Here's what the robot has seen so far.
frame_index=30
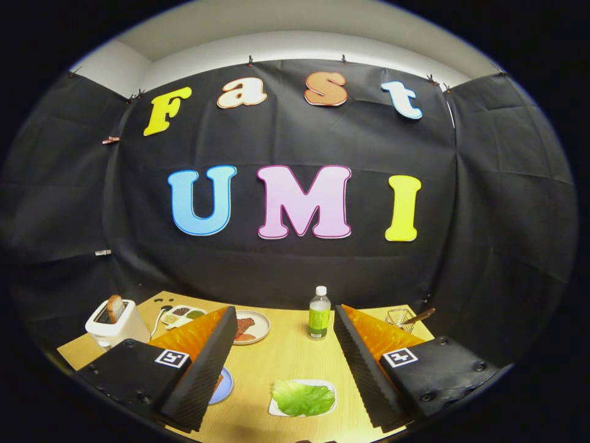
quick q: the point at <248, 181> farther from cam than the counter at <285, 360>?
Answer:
Yes
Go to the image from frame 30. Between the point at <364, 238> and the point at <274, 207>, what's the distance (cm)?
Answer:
Roughly 37.8 cm
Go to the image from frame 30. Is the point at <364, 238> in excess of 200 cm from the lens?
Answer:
No
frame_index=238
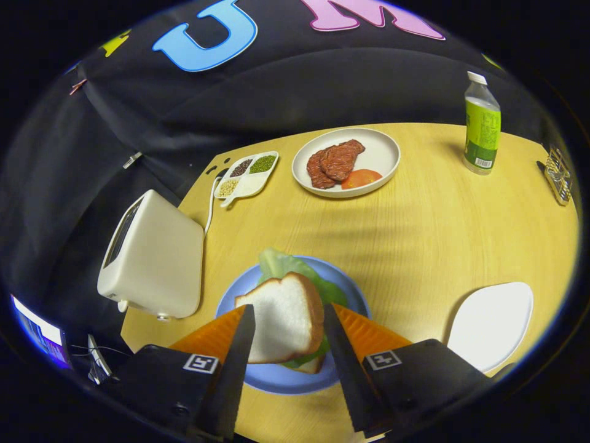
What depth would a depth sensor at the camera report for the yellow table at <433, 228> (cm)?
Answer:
Roughly 22.1 cm
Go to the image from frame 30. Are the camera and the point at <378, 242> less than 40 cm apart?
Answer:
No
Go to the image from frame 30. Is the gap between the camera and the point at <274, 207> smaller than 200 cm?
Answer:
Yes
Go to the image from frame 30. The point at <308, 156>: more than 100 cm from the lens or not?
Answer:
No
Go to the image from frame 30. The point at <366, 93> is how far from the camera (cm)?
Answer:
Roughly 73.9 cm
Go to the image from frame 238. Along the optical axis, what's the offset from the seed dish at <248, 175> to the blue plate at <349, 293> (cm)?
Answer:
Roughly -26.0 cm
